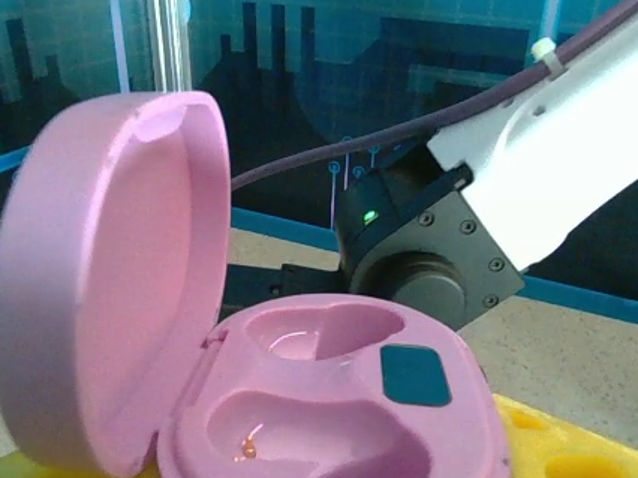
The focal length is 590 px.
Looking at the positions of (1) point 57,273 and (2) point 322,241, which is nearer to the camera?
(1) point 57,273

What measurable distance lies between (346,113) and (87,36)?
337 millimetres

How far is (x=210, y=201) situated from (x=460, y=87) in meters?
0.642

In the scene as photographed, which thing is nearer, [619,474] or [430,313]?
[619,474]

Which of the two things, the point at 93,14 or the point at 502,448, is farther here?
the point at 93,14

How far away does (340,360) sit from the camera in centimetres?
7.6

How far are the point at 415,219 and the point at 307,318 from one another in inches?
5.30

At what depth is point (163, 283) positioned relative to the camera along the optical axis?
0.290 feet

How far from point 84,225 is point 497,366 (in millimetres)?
586

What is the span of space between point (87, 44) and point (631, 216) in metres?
0.682

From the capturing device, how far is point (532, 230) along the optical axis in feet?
0.754

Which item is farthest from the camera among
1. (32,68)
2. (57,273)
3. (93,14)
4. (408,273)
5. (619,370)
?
(93,14)

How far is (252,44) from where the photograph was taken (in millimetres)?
778

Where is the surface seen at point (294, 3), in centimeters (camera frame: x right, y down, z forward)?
(-3.1, -29.8, 72.7)

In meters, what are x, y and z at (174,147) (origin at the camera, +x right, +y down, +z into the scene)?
(-0.021, -0.013, 0.085)

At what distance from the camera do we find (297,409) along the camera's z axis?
0.225 ft

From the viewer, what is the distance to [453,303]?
22.2 centimetres

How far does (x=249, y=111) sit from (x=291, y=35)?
131 mm

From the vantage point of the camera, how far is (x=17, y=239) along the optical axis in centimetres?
4.6

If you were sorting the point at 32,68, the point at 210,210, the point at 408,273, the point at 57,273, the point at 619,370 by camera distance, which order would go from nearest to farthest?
the point at 57,273
the point at 210,210
the point at 408,273
the point at 619,370
the point at 32,68

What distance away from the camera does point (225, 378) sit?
7.2 centimetres

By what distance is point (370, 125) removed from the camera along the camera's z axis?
2.481ft

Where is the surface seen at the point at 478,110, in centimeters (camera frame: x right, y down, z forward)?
(6.7, -5.4, 24.3)
